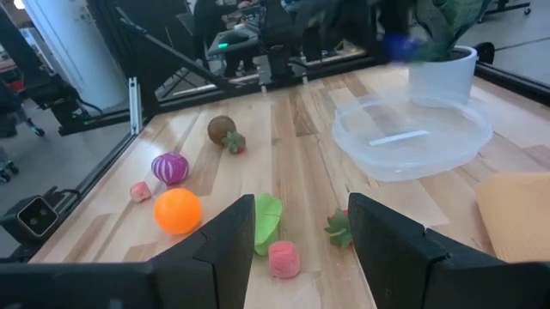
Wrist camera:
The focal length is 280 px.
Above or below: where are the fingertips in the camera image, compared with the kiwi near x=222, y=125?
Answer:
below
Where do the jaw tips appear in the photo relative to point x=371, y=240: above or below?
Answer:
above
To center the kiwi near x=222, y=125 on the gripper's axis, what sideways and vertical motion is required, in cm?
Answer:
left: 10.6cm, down: 6.5cm
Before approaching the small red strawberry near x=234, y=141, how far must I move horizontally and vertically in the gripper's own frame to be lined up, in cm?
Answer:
left: 8.1cm, down: 8.2cm
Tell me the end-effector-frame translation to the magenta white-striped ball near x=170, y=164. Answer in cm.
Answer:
left: 16.6cm, down: 9.8cm, forward: 28.3cm
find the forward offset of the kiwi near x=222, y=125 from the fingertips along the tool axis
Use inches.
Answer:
approximately 15.0in
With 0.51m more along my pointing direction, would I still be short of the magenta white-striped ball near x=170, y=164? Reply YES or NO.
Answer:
NO
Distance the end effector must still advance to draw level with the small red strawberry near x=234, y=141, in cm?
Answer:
approximately 34.4cm
